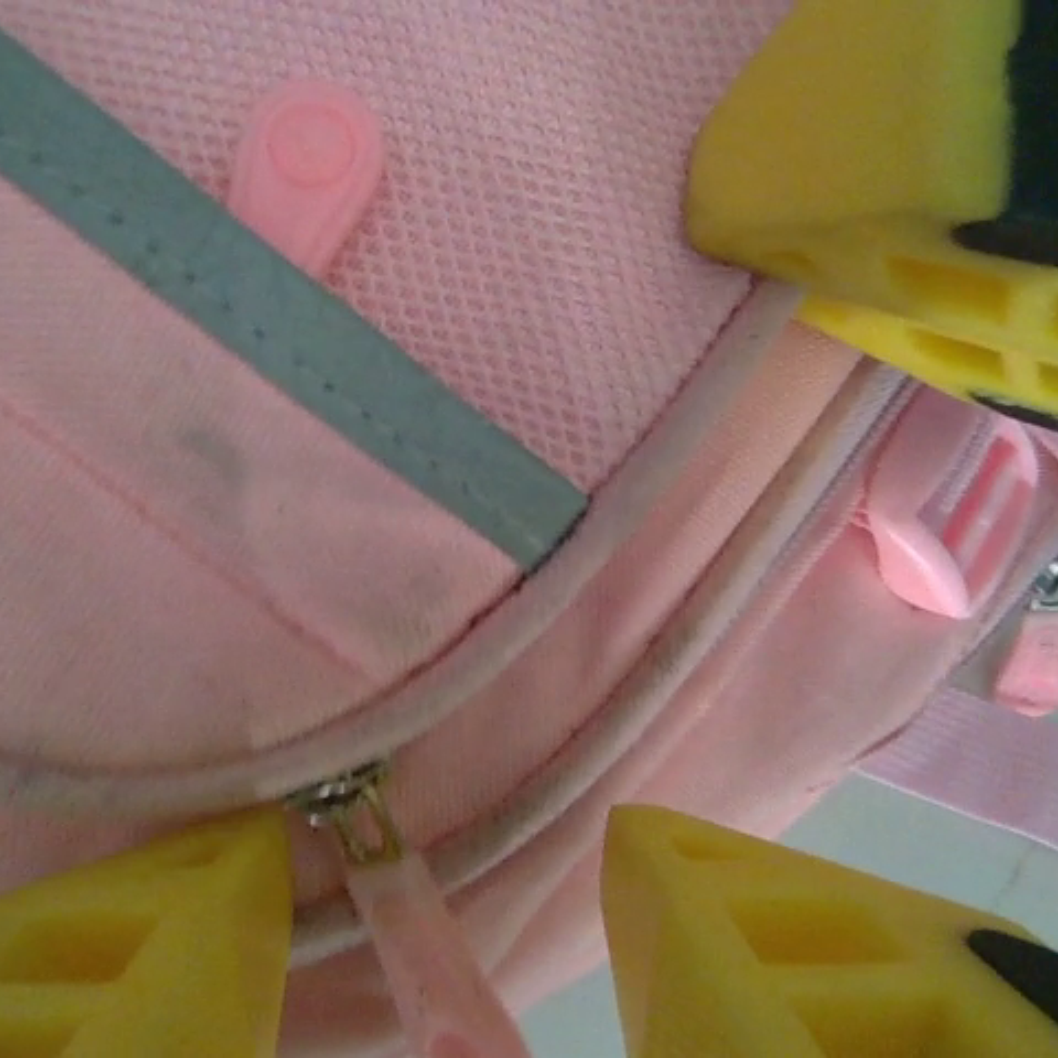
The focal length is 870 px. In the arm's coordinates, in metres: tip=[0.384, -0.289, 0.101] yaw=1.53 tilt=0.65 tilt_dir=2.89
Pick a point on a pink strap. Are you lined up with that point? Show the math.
Pink strap: pixel (1028, 776)
Spot straight below the gripper: (435, 835)
Gap right in the picture ≈ 0.142 m
Gap up in the picture ≈ -0.003 m
Picture right, in the arm's axes = (cos(yaw), sin(yaw)) = (cos(1.53), sin(1.53)) = (0.041, 0.999)
Picture up, in the arm's axes = (-sin(yaw), cos(yaw)) = (-0.999, 0.041)
Move = gap right × picture right + gap up × picture up = 0.142 × (0.041, 0.999) + (-0.003) × (-0.999, 0.041) = (0.009, 0.142) m
Target = tip + move = (0.384, -0.289) + (0.009, 0.142) = (0.393, -0.147) m
Distance to move = √(0.009² + 0.142²) = 0.142 m
Lined up (within 0.02 m)? 0.142 ≥ 0.02, so no
